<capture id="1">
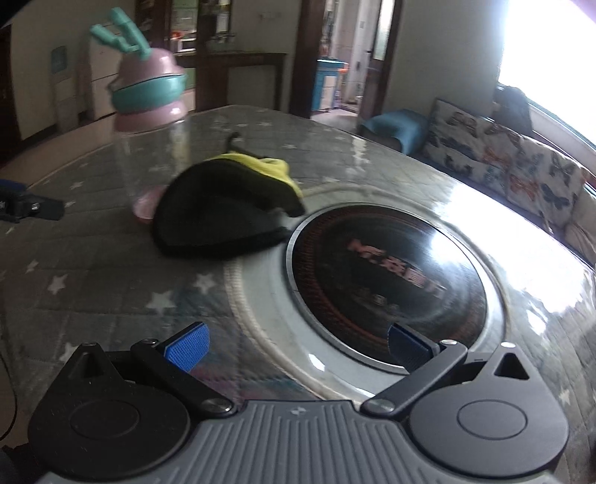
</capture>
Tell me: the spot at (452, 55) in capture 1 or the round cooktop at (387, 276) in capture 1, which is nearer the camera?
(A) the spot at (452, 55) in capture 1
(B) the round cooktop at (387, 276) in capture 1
(B)
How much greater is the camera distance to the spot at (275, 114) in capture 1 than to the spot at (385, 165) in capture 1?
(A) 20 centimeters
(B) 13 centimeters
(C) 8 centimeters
(A)
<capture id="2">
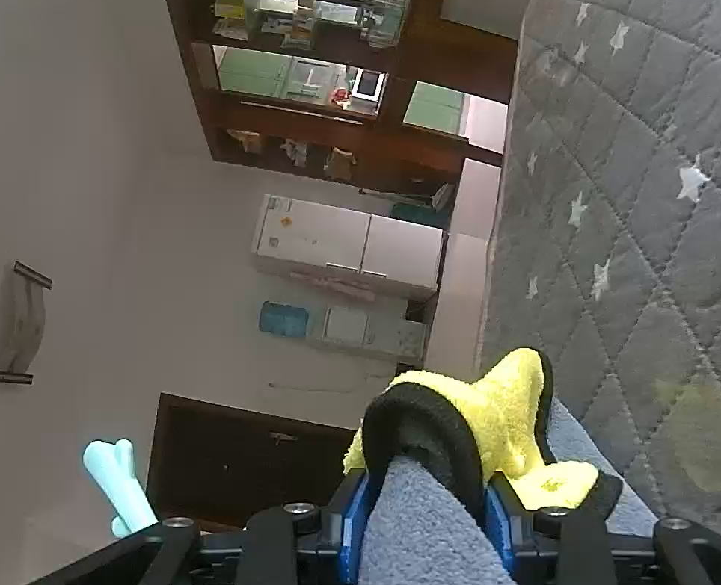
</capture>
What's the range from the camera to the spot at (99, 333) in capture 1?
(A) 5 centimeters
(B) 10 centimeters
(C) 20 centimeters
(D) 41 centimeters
(C)
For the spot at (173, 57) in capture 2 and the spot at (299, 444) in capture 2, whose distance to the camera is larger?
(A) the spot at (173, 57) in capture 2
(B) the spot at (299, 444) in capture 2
(B)
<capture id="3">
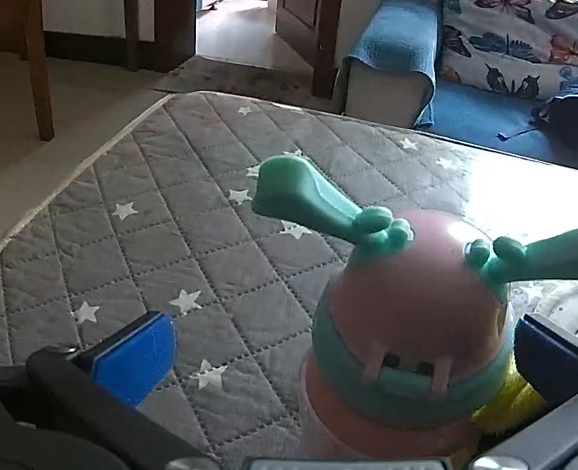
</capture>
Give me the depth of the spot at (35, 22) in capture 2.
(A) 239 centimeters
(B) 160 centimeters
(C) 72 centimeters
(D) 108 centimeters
(A)
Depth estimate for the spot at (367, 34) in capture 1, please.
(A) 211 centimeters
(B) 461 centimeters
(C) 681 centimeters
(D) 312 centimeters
(D)
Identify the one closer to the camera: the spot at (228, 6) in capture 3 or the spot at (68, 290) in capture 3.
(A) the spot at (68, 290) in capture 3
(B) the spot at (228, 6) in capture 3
(A)
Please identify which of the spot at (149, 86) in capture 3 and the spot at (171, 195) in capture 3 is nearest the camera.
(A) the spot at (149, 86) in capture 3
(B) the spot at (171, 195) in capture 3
(B)
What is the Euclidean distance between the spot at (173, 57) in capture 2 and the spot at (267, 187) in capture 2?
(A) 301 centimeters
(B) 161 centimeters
(B)
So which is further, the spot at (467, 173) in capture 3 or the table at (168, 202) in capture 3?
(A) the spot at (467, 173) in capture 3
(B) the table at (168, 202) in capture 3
(A)
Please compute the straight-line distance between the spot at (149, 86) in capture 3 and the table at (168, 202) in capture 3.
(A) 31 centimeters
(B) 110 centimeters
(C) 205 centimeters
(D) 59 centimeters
(C)
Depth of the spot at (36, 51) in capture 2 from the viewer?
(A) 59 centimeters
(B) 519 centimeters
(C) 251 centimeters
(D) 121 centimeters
(C)
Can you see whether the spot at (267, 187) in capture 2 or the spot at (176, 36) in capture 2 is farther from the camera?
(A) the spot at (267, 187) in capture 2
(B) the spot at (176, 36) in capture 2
(A)
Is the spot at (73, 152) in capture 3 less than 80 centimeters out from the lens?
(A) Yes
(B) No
(B)
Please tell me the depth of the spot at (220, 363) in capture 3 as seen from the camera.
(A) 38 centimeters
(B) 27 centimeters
(A)
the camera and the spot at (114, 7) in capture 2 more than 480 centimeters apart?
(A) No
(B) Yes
(A)
